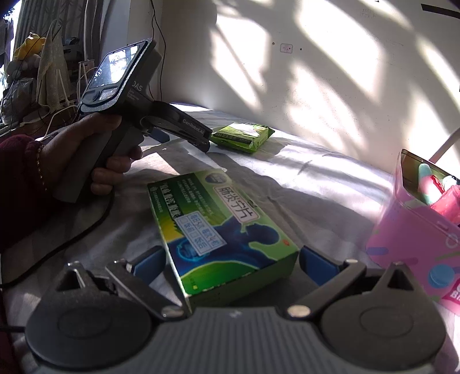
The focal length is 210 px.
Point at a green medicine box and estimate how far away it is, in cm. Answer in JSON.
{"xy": [221, 227], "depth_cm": 12.9}
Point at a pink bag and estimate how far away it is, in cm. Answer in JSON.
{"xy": [414, 241], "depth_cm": 12.6}
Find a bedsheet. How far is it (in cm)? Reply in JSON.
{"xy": [316, 178], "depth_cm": 29.4}
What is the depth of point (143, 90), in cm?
18.6
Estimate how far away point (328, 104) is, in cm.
41.8
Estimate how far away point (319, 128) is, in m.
0.459
